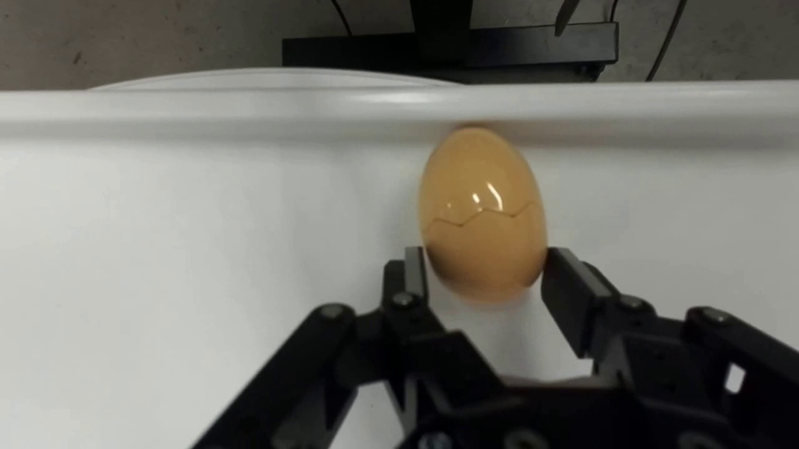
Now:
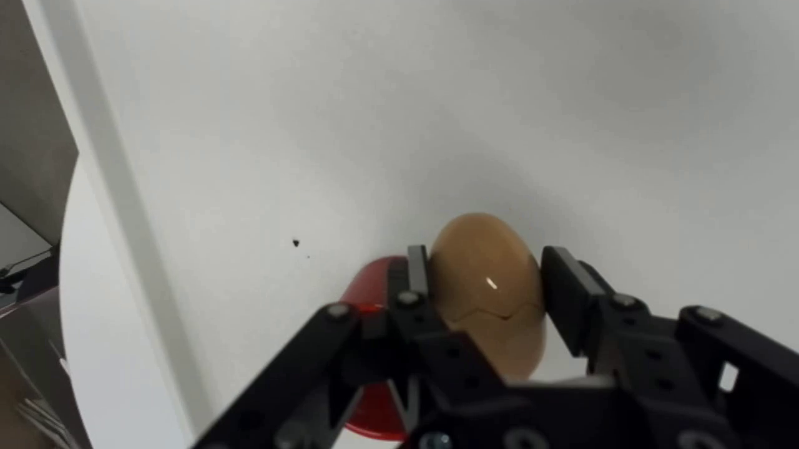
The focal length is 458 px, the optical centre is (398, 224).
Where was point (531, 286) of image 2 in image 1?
moved
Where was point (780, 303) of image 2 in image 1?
out of view
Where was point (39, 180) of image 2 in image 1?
out of view
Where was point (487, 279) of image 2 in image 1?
moved
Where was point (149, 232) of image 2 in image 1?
out of view
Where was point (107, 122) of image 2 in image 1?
out of view
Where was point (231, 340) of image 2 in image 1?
out of view
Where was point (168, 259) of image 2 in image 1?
out of view
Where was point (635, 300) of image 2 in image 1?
on the gripper
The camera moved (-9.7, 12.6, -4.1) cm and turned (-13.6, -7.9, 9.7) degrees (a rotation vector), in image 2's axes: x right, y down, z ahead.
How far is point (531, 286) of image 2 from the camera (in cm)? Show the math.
In image 1: it moved, so can't triangulate
Estimated depth ≈ 16.1 cm
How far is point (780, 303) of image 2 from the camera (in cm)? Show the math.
In image 1: out of view, so can't triangulate
Estimated depth ≈ 30.1 cm
